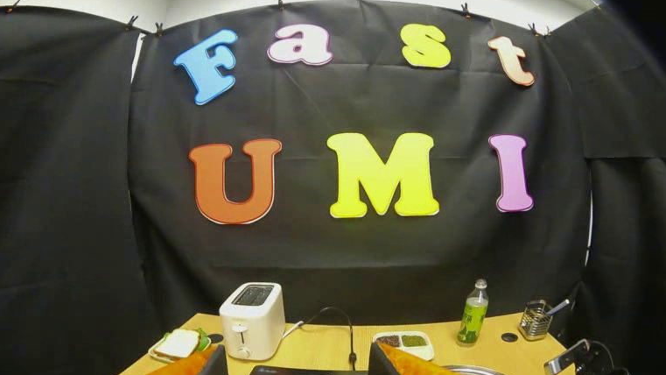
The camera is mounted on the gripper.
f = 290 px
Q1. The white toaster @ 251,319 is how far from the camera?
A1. 49.7 cm

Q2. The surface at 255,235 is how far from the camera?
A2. 79.8 cm

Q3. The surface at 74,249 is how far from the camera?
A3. 54.5 cm

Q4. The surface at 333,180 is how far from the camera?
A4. 81.0 cm

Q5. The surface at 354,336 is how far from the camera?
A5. 62.7 cm

